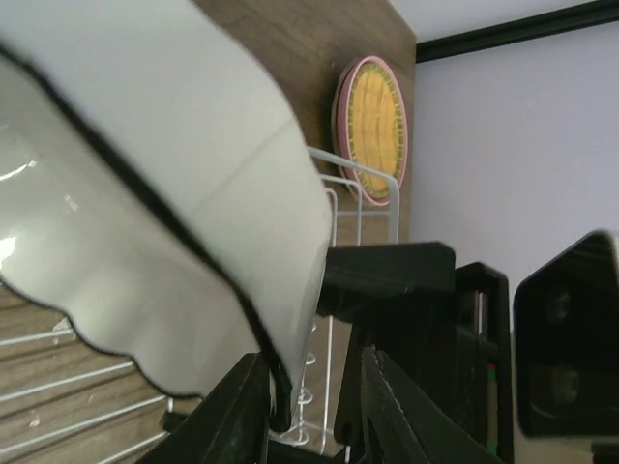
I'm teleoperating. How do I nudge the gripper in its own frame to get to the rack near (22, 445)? 6.8 inches to the left / 5.3 inches down / 3.0 inches forward
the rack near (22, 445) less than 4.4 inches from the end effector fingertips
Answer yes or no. no
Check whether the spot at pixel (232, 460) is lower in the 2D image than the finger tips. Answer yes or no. yes
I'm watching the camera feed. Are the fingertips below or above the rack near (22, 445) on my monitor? above
